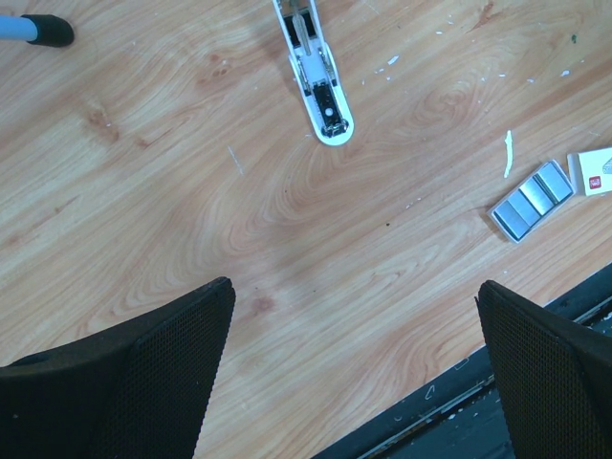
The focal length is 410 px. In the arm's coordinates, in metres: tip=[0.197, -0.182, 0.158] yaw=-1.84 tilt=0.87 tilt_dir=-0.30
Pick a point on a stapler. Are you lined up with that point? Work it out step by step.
Stapler: at (311, 53)
Where the gripper would land if lowered straight down: (350, 258)
Gap right in the image ≈ -0.027 m
Gap up in the image ≈ 0.133 m
Image right, in the arm's axes = (cos(yaw), sin(yaw)) = (cos(-1.84), sin(-1.84)) = (-0.266, -0.964)
Image up, in the arm's axes = (-sin(yaw), cos(yaw)) = (0.964, -0.266)
Move = gap right × image right + gap up × image up = -0.027 × (-0.266, -0.964) + 0.133 × (0.964, -0.266) = (0.135, -0.009) m
Target = tip + move = (0.197, -0.182) + (0.135, -0.009) = (0.332, -0.191) m
Distance to move = √(0.135² + (-0.009)²) = 0.135 m
Lined up (within 0.02 m)? 0.135 ≥ 0.02, so no
